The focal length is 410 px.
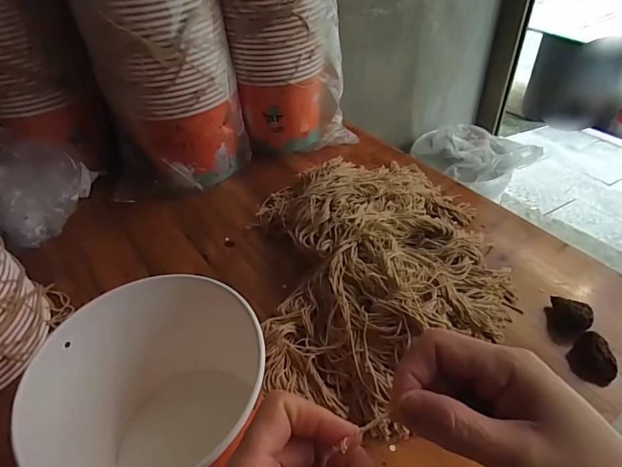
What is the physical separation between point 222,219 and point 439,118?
1.009m

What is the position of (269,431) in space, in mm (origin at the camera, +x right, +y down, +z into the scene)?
(-19, 92, 191)

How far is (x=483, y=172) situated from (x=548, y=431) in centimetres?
104.8

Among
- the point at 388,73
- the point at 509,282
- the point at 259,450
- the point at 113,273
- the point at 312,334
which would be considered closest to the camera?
the point at 259,450

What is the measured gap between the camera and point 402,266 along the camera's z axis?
1.414 feet

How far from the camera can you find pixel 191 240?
21.94 inches

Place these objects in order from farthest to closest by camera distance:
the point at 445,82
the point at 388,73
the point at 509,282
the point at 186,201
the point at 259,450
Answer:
the point at 445,82 > the point at 388,73 > the point at 186,201 > the point at 509,282 > the point at 259,450

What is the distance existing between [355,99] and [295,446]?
3.242 feet

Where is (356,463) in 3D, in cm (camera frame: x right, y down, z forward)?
(2.3, 11.4, 20.3)

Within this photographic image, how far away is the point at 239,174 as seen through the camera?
0.669 metres

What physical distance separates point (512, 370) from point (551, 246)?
0.381 metres

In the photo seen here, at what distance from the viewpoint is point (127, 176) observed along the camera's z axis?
61.5 cm

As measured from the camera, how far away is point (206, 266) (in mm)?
526

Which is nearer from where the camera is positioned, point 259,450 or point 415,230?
point 259,450

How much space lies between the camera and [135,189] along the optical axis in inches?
24.28

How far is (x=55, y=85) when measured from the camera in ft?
1.882

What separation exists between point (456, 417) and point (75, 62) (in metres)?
0.643

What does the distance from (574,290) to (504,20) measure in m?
1.097

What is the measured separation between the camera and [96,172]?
25.78 inches

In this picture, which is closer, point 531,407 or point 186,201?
point 531,407

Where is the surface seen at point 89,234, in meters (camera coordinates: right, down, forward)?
(-0.311, 0.001, 0.573)

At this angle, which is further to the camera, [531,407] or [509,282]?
[509,282]

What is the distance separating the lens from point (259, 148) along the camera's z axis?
0.723m
